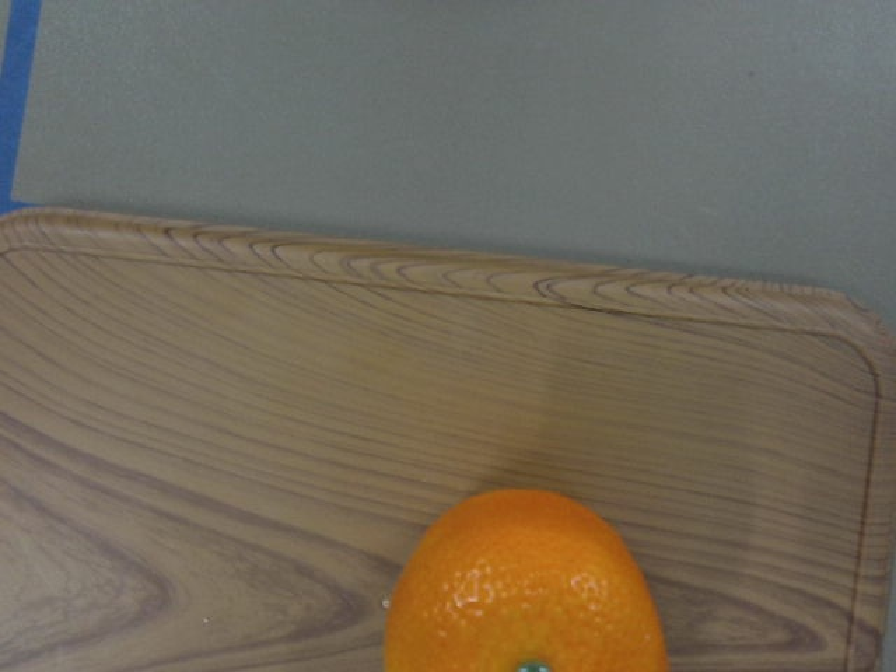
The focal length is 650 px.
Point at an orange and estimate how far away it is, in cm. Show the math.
Pixel: (525, 588)
Edges: (398, 581), (644, 581)
Apparent span = 644 - 398 = 246 px
Real span ≈ 6.2 cm
Depth = focal length · real span / apparent span = 650 · 6.2 / 246 = 16.4 cm
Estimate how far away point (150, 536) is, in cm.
20.1
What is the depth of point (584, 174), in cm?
21.1
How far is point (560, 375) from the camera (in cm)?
19.5
